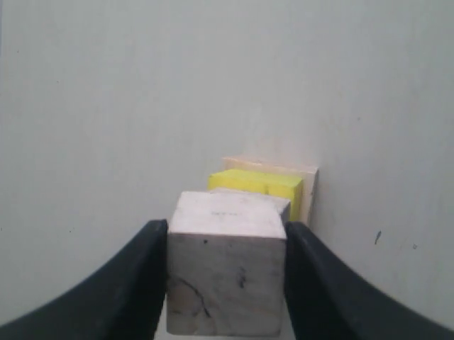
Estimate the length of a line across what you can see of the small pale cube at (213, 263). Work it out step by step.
True span ~ 3.6 cm
Edge pixels: (168, 262), (283, 265)
Span in pixels = sqrt((283 - 168)**2 + (265 - 262)**2) = 115 px
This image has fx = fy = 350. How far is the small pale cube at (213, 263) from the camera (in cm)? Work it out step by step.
Distance = focal length * true span / span in pixels = 350 * 3.6 / 115 = 11.0 cm
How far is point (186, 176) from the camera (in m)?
0.390
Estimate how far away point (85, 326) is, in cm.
6.4
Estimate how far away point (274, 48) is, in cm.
35.6
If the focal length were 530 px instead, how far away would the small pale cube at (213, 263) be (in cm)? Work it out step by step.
Distance = focal length * true span / span in pixels = 530 * 3.6 / 115 = 16.6 cm
